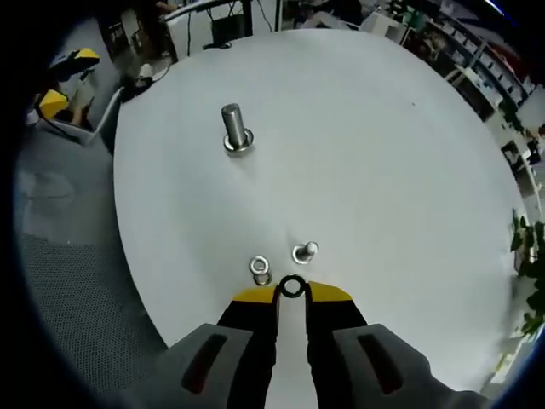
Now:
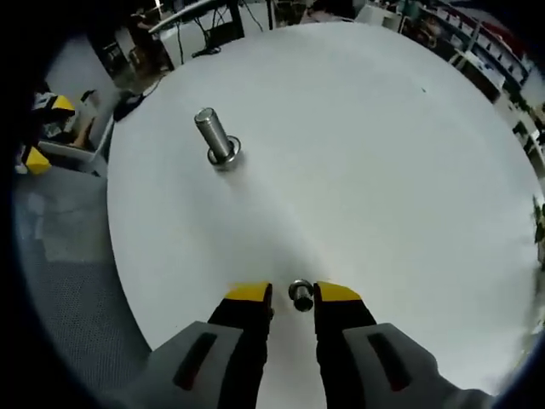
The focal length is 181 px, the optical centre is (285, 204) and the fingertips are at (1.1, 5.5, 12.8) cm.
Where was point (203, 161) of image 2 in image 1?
[217, 148]
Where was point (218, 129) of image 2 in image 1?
[239, 122]
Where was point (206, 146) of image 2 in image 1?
[225, 134]
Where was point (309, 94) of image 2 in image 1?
[312, 98]
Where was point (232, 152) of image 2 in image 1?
[245, 143]
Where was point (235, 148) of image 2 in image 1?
[248, 139]
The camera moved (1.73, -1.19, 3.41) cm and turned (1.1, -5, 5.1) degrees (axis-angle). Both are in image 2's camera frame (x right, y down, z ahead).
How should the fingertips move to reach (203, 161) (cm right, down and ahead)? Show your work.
In image 1: (217, 148)
Lens distortion: small
With the camera's turn undone = (217, 148) rotated by (-1.1, 5, -5.1) degrees = (230, 159)
Disparity in x = 230 - 203 = 27 px
Pixels from centre = 230 - 285 = -55 px
Depth = (focal length * move right - pixels from centre * move ahead) / disparity = (181 * 1.73 - (-55) * 3.41) / 27 = (313.13 - (-187.55)) / 27 = 500.68 / 27 = 18.5 cm
Right of the camera: about -9.2 cm
Down from the camera: about -4.8 cm
From the fingertips = (right, down, depth) - fingertips = (-9.2, -4.8, 18.5) - (1.1, 5.5, 12.8) = (-10.3, -10.3, 5.7) cm
Between the fingers? no
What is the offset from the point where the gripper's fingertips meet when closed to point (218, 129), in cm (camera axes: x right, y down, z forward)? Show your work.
In image 1: (239, 122)
Lens distortion: noticeable, but triangulation still works here
With the camera's turn undone = (239, 122) rotated by (-1.1, 5, -5.1) degrees = (249, 131)
Disparity in x = 249 - 218 = 31 px
Pixels from centre = 249 - 285 = -36 px
Depth = (focal length * move right - pixels from centre * move ahead) / disparity = (181 * 1.73 - (-36) * 3.41) / 31 = (313.13 - (-122.76)) / 31 = 435.89 / 31 = 14.1 cm
Right of the camera: about -5.9 cm
Down from the camera: about -6.5 cm
From the fingertips = (right, down, depth) - fingertips = (-5.9, -6.5, 14.1) - (1.1, 5.5, 12.8) = (-7.0, -12.0, 1.3) cm
Between the fingers? no
